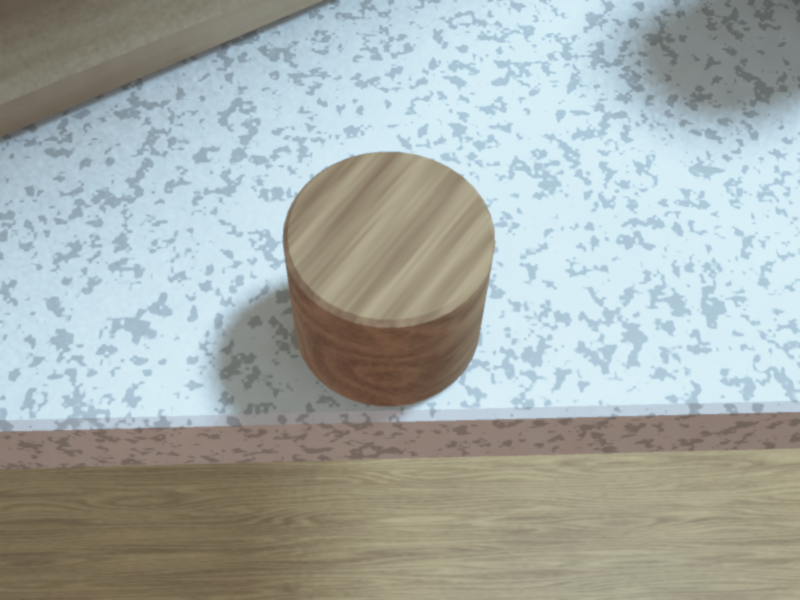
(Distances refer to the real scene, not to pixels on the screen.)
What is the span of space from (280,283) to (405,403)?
4.6 centimetres

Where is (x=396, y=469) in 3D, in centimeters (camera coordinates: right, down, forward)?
(-0.4, 20.2, 123.1)

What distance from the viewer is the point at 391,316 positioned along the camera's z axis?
21.0cm

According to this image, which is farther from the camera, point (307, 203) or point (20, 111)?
point (20, 111)

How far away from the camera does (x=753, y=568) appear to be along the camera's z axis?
3.862 ft

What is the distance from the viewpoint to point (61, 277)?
0.260m

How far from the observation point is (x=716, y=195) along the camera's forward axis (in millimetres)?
277

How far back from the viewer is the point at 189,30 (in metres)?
0.287

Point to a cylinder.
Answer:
(388, 275)

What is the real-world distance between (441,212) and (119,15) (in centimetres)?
12.4

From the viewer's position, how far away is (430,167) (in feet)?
0.752

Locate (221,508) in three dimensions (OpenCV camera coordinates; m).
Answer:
(-0.207, 0.242, 1.202)

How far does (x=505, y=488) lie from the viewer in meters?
1.221

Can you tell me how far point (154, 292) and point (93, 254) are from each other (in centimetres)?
2.0

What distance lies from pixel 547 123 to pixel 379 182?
0.080 m

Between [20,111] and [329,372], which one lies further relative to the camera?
[20,111]

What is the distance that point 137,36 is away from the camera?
284 mm

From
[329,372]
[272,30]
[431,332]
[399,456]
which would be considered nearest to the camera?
[431,332]
